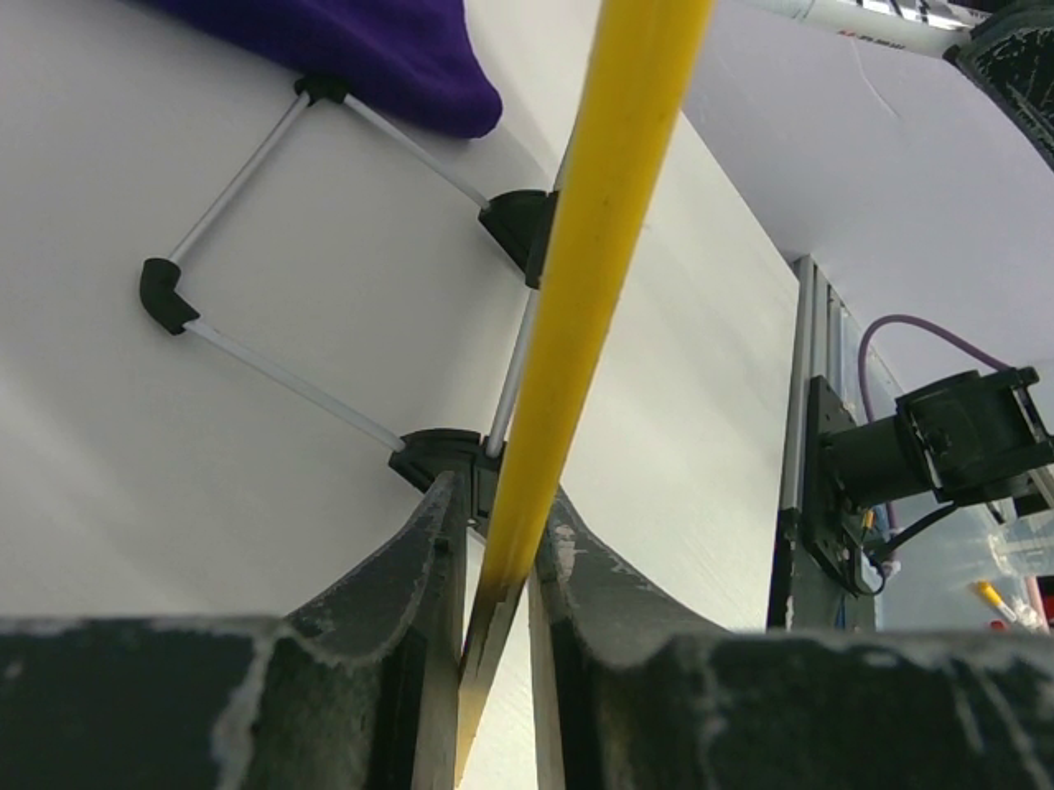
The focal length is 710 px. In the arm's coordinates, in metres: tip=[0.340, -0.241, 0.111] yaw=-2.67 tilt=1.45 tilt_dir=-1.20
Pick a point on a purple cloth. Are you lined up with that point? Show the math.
Purple cloth: at (389, 45)
Spot straight below the gripper: (272, 592)
Error right in the picture ~ 0.006 m
Error up in the picture ~ 0.261 m
Picture right, in the arm's axes = (cos(yaw), sin(yaw)) = (cos(-2.67), sin(-2.67)) = (-0.891, -0.454)
Picture up, in the arm's axes = (-sin(yaw), cos(yaw)) = (0.454, -0.891)
Move = error right * picture right + error up * picture up = 0.006 * (-0.891, -0.454) + 0.261 * (0.454, -0.891) = (0.113, -0.235) m
Target = tip + move = (0.340, -0.241) + (0.113, -0.235) = (0.453, -0.476) m
Distance to move = sqrt(0.113**2 + (-0.235)**2) = 0.261 m
Lined up (within 0.02 m)? 0.261 >= 0.02, so no
